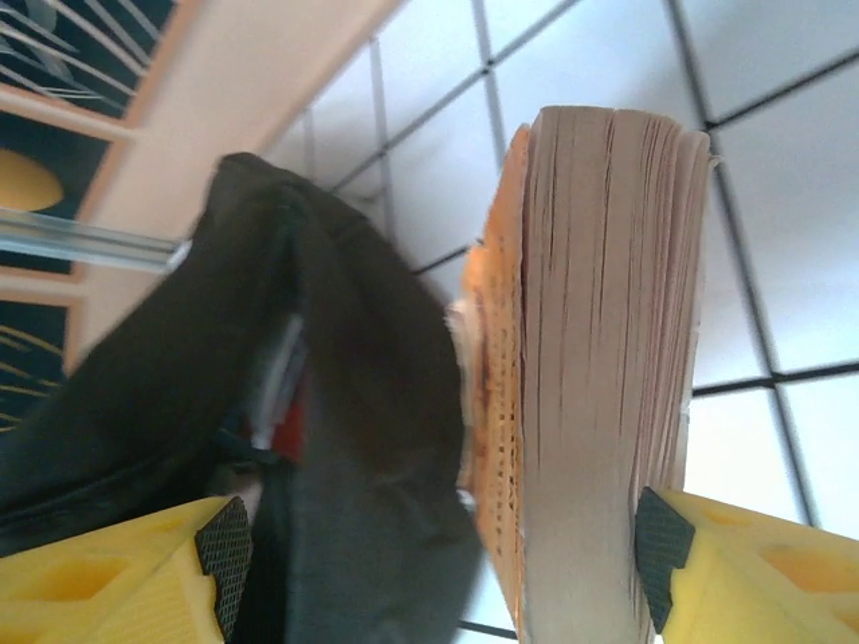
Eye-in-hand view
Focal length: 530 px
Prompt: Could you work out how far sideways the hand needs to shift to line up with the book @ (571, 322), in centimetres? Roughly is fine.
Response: right: 2

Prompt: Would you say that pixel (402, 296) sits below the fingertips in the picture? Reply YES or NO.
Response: NO.

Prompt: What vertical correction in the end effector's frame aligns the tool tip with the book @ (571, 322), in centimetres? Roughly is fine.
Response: up: 3

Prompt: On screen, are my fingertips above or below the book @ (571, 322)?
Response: Below.

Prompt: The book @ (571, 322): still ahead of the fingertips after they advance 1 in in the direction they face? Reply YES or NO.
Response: NO.

